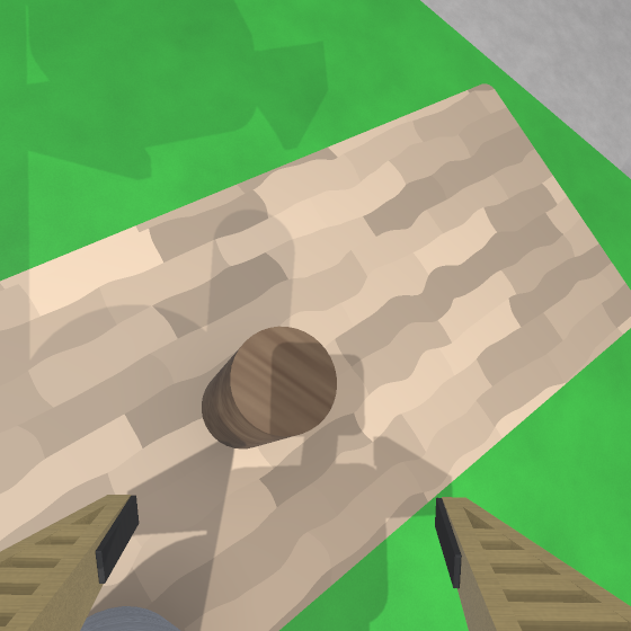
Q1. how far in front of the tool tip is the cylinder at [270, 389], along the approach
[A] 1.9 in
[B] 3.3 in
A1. B

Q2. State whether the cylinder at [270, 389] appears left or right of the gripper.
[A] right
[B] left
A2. B

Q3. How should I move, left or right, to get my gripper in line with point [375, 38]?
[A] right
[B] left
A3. A

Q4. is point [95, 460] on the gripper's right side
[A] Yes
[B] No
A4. B

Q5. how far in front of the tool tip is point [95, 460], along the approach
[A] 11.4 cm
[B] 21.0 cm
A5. A

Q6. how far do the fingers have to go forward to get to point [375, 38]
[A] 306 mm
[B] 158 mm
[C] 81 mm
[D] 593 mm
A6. A

